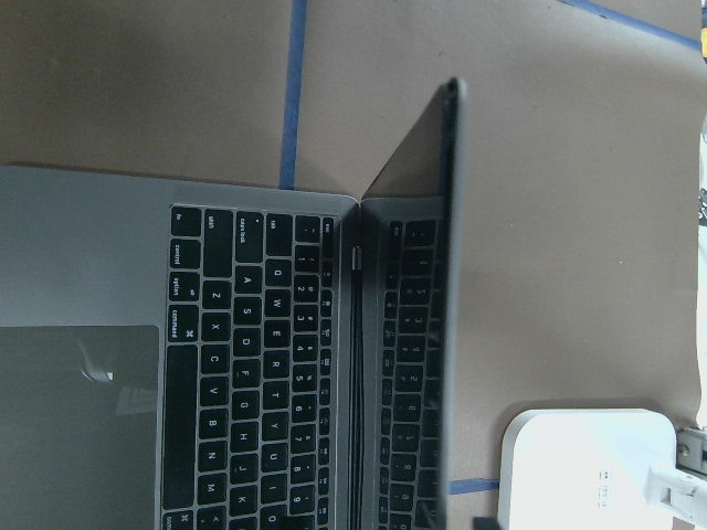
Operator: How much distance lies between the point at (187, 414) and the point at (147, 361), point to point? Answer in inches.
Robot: Between the point at (187, 414) and the point at (147, 361), the distance is 1.5 in.
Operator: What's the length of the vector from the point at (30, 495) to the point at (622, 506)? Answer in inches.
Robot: Going straight from the point at (30, 495) to the point at (622, 506) covers 16.4 in.
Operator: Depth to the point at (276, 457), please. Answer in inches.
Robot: The range from the camera to the point at (276, 457) is 12.6 in.
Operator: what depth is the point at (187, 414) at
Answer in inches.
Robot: Along the camera's viewing axis, the point at (187, 414) is 11.9 in out.
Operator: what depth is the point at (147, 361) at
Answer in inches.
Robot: The depth of the point at (147, 361) is 11.6 in.
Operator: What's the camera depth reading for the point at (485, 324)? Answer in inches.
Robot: The depth of the point at (485, 324) is 15.3 in.
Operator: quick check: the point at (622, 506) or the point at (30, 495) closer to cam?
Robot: Between the point at (622, 506) and the point at (30, 495), the one closer to the camera is the point at (30, 495).
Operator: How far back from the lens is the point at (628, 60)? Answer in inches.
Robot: From where the picture was taken, the point at (628, 60) is about 17.9 in away.
